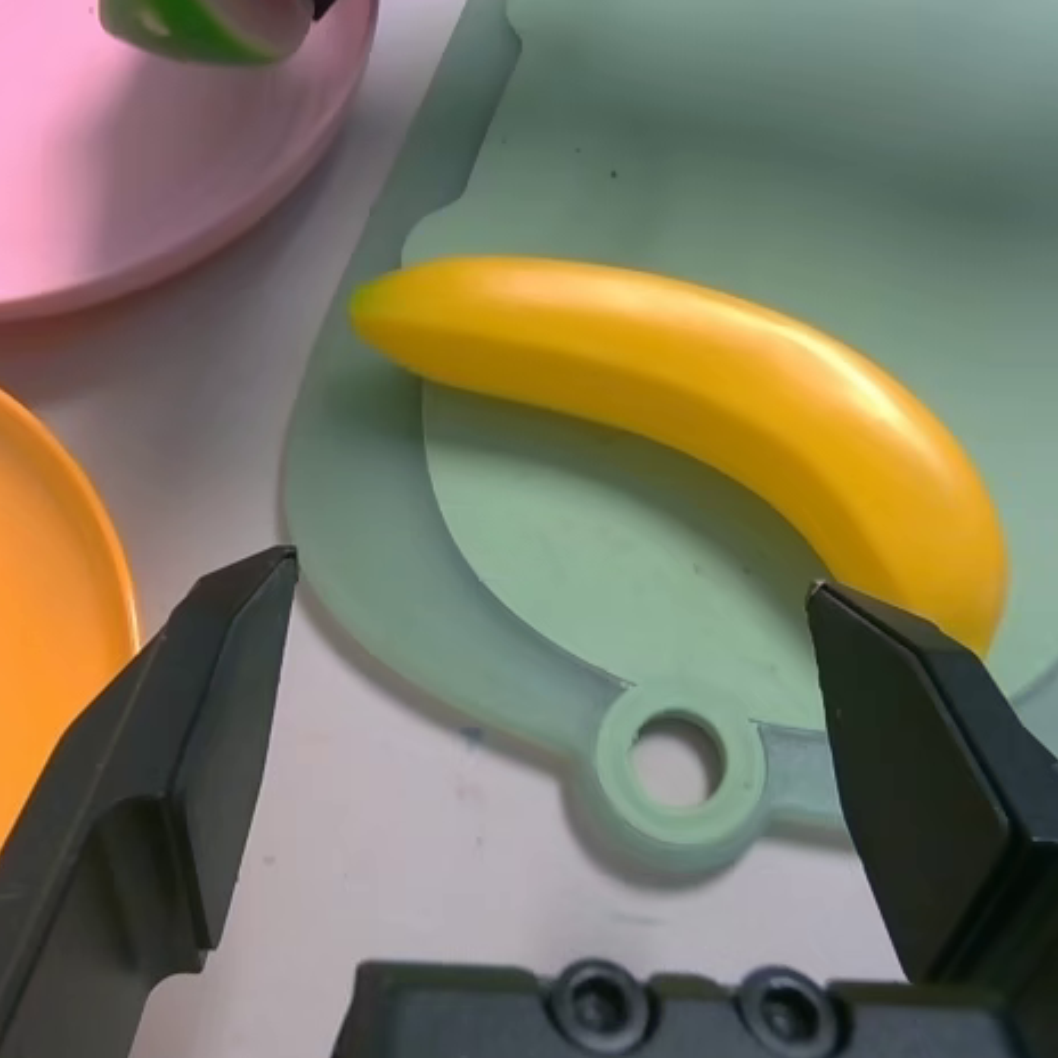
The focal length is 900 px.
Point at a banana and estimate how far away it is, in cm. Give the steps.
Position in the image: (694, 368)
Opposite edges: (434, 261), (1004, 544)
Apparent span = sqrt((1004 - 434)**2 + (544 - 261)**2) = 636 px
Real span ~ 14.0 cm
Depth = focal length * real span / apparent span = 900 * 14.0 / 636 = 19.8 cm
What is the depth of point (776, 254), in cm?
24.2
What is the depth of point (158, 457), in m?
0.237
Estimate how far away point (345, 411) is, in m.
0.236
